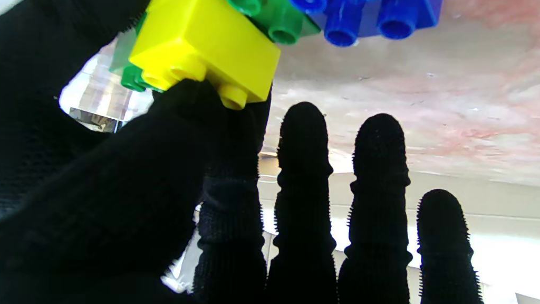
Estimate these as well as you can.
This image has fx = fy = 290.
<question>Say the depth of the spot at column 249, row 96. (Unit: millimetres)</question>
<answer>105 millimetres.</answer>
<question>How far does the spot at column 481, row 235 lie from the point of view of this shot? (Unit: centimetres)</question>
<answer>32.9 centimetres.</answer>
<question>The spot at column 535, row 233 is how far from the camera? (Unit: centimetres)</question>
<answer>29.3 centimetres.</answer>
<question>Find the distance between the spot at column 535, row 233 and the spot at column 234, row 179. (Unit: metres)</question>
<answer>0.363 metres.</answer>
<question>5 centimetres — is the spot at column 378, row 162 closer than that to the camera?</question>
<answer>No.</answer>
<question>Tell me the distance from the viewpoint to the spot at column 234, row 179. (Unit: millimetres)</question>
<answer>124 millimetres.</answer>
